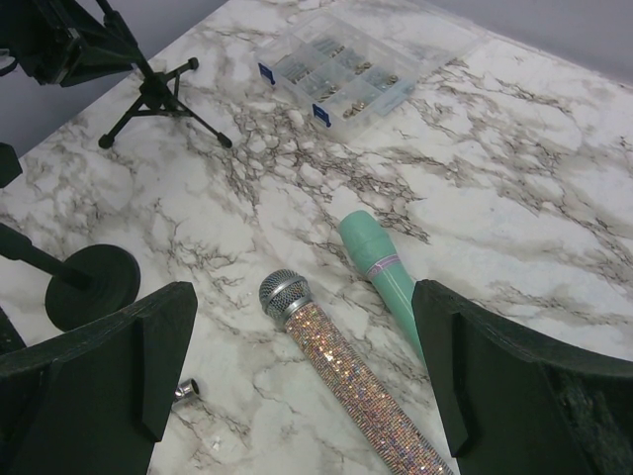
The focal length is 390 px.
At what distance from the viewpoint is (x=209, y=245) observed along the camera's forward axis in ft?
1.498

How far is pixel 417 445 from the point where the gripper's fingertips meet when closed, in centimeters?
22.9

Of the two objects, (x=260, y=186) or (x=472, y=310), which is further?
(x=260, y=186)

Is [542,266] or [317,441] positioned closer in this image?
[317,441]

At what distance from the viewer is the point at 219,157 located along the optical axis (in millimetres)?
517

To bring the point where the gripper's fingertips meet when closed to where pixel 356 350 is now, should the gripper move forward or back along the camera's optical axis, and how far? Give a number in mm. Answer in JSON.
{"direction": "forward", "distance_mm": 229}

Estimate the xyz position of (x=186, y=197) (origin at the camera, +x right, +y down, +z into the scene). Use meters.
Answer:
(-0.169, -0.054, 0.495)

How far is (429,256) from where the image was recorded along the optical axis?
411 millimetres

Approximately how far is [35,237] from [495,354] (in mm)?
586

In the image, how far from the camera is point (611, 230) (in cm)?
39.6

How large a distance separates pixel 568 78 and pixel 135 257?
23.24 inches

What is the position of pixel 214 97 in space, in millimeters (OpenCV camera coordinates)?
(-156, -211, 574)

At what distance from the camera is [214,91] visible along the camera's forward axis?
579mm

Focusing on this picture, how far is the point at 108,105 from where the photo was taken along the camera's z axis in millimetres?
602

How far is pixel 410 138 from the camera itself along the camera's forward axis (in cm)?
48.7

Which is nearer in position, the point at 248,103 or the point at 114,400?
the point at 114,400

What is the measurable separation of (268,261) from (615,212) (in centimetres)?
37.4

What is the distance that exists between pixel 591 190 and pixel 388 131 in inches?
9.42

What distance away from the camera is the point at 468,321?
0.324 ft

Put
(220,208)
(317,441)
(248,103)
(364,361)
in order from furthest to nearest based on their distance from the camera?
(248,103)
(220,208)
(364,361)
(317,441)

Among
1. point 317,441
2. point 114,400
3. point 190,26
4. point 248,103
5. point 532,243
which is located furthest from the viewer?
point 190,26

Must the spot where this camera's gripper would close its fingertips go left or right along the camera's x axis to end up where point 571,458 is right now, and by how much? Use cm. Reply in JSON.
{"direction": "right", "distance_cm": 4.7}

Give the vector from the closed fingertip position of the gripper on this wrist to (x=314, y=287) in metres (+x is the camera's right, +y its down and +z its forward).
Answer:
(0.001, 0.031, 0.265)

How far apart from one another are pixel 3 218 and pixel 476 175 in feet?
2.034

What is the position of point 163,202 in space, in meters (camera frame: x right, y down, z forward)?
(-0.199, -0.048, 0.497)

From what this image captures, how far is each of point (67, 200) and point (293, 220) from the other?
1.050ft

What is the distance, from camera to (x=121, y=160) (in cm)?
54.1
